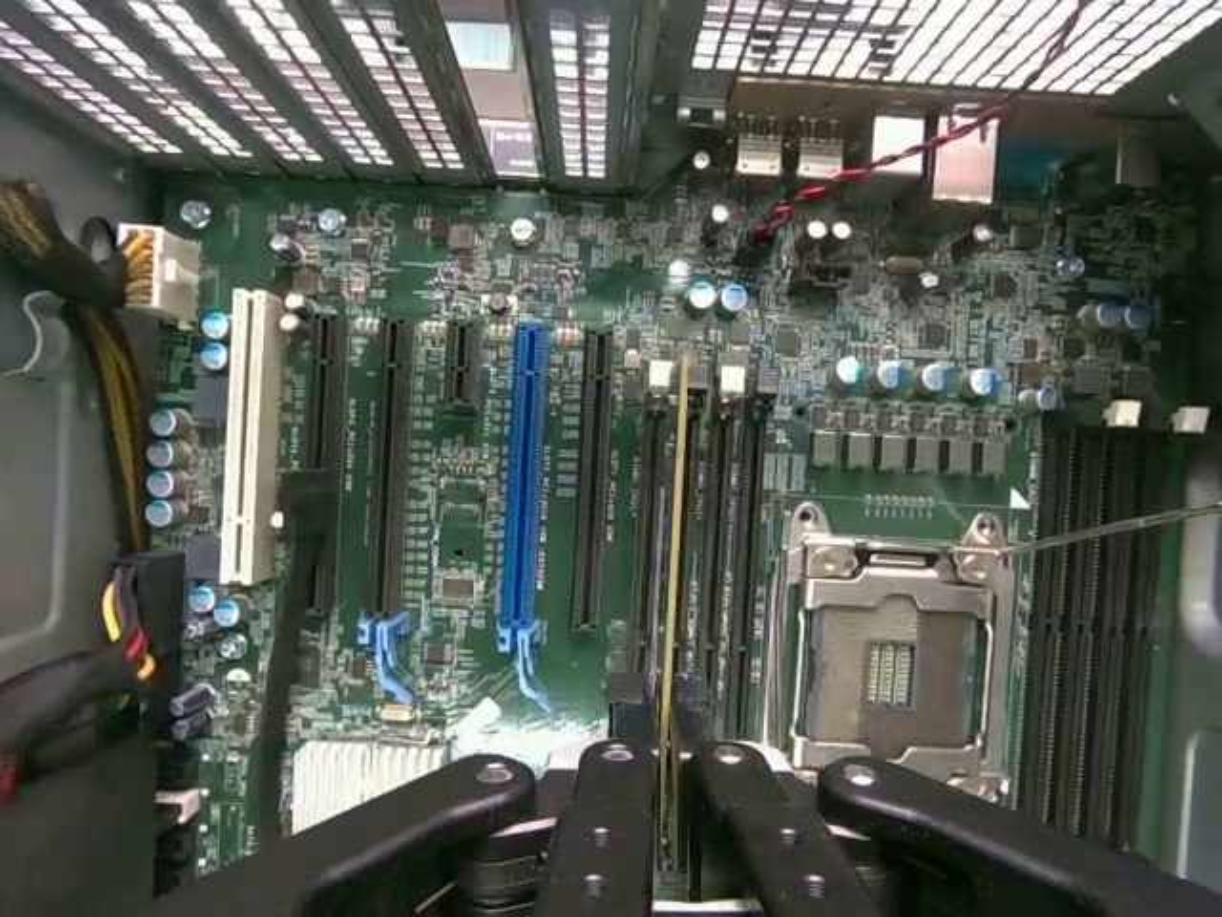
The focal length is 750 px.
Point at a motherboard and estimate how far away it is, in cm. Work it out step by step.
Pixel: (499, 453)
Opposite edges: (153, 523), (1041, 523)
Apparent span = 1041 - 153 = 888 px
True span: about 27.3 cm
Distance from the camera = focal length * true span / apparent span = 750 * 27.3 / 888 = 23.1 cm
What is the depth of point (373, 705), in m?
0.233
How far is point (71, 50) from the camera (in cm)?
16.1
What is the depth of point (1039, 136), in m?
0.216
